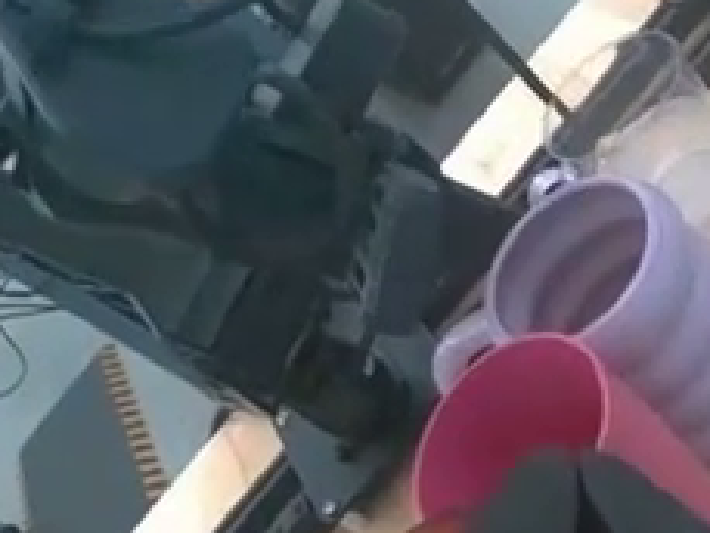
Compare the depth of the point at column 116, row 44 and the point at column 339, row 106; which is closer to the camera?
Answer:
The point at column 116, row 44
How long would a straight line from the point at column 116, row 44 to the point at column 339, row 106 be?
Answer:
About 10.2 cm
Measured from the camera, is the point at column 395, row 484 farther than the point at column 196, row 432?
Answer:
No
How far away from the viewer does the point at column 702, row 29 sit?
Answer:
About 62.4 cm
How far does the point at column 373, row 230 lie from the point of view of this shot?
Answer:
About 41.4 cm
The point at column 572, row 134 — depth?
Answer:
About 65.4 cm
